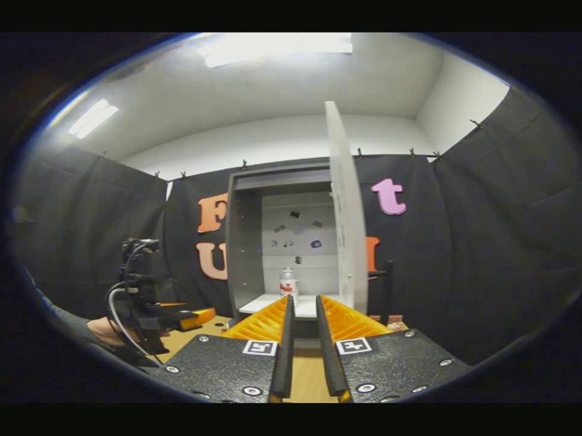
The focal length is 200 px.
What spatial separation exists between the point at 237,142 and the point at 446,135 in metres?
2.31

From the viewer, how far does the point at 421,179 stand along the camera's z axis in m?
1.10

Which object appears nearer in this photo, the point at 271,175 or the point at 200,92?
the point at 271,175

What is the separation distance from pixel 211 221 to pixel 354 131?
186.3cm

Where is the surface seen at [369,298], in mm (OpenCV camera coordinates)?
(470, 550, 997)

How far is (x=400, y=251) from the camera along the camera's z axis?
1.02 m

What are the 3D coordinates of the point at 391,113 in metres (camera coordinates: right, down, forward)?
(1.236, -1.502, 1.822)

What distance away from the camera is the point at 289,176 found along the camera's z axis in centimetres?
73.8

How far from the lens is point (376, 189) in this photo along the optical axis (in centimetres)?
115.1

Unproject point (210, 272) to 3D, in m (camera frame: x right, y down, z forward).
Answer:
(-0.585, 0.436, 1.244)

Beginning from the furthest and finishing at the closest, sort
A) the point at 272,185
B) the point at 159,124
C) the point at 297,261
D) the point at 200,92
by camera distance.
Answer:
the point at 159,124 → the point at 200,92 → the point at 297,261 → the point at 272,185

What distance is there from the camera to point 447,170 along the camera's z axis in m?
1.00

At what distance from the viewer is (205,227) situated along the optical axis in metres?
1.30

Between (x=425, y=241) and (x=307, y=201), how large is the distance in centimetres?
80.6

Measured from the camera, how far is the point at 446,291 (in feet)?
2.76

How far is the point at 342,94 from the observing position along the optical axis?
5.429 ft

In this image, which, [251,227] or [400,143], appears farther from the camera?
[400,143]

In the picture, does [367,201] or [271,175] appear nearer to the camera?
[271,175]

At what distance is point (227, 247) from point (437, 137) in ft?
7.53

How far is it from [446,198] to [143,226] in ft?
7.04

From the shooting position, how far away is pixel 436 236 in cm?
97.0

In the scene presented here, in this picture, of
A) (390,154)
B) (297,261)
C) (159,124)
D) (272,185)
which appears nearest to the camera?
(272,185)

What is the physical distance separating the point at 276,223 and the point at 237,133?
1.69 meters
